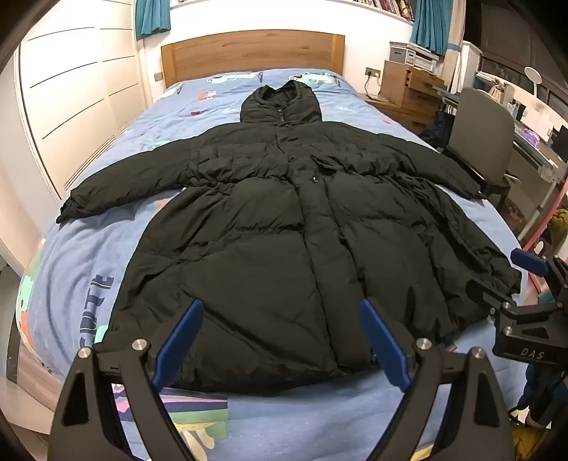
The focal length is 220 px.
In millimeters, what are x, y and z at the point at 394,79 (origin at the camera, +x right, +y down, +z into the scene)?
(1021, -1443, 1374)

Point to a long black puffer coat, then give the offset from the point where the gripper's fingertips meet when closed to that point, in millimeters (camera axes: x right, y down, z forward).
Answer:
(284, 227), offset (5, -51, 155)

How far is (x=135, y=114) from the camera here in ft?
4.313

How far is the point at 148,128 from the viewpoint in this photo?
72.7cm

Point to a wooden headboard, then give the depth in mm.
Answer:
(251,53), 1295 mm

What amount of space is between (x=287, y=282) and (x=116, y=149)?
2.484 feet

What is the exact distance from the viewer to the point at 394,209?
30.6 centimetres

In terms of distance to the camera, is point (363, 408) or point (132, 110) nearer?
point (363, 408)

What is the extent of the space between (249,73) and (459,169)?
1.427 meters

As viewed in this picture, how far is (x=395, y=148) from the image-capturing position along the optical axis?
0.489 metres

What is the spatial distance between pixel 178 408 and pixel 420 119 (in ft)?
7.618

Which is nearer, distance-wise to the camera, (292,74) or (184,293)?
(184,293)

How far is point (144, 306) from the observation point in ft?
0.695

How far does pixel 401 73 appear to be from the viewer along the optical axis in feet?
4.085

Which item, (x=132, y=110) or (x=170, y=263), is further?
(x=132, y=110)

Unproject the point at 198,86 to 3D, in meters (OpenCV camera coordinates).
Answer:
(-0.526, -0.984, 1.081)

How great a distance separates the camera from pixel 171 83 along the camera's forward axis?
1.348m

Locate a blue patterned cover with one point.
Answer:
(89, 255)

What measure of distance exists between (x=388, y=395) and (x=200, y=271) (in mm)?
268

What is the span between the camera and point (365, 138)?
20.83 inches
